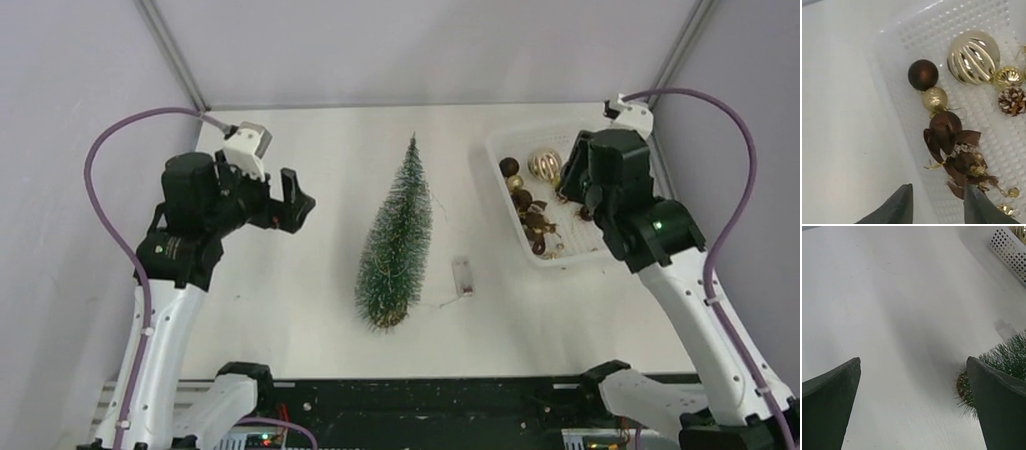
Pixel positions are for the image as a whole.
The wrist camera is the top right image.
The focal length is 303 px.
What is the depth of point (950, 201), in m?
0.401
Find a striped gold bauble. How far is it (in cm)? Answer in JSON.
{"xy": [973, 56], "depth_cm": 41.5}
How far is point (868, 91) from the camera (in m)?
0.508
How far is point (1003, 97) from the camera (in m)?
0.416
